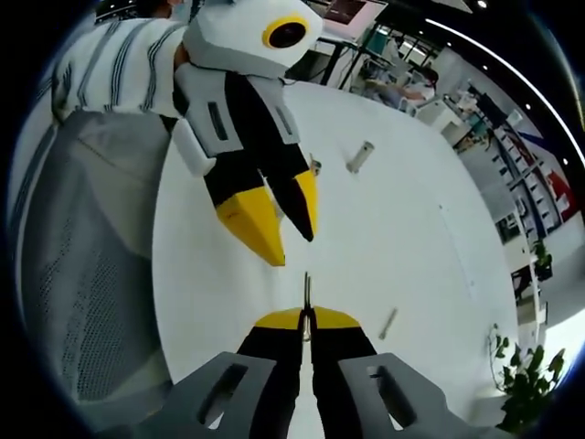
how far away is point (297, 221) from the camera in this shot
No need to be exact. 14 cm or so.
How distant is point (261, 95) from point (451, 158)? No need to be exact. Somewhere around 91 cm.
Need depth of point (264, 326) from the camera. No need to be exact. Point (264, 326) sits about 8 cm away.
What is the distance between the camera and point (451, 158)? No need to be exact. That's 65 cm.
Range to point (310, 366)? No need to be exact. 17 cm.
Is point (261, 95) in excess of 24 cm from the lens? No
